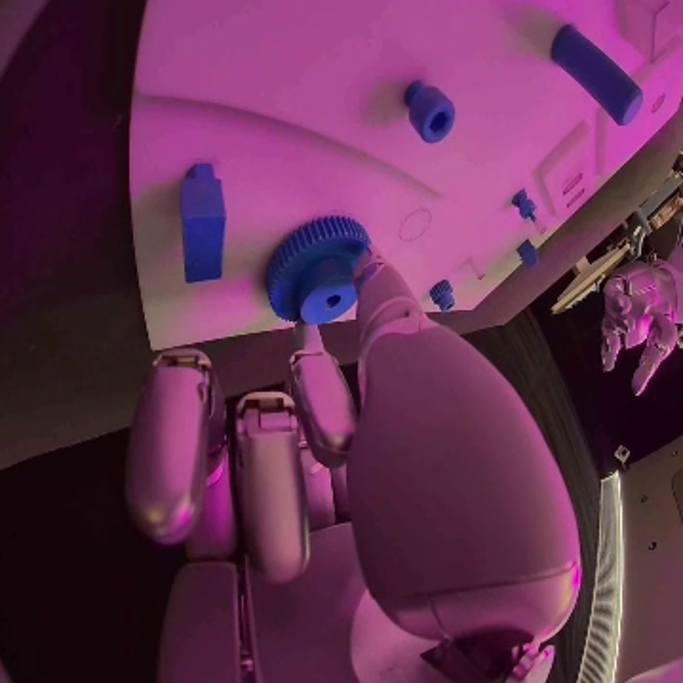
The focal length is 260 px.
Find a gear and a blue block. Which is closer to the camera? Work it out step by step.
Gear: pixel (320, 269), depth ≈ 11.7 cm
Blue block: pixel (204, 221), depth ≈ 5.7 cm
Depths: 5.7 < 11.7
Answer: blue block
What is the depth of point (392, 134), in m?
0.085
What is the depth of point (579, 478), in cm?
158.5
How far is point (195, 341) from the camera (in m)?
0.134
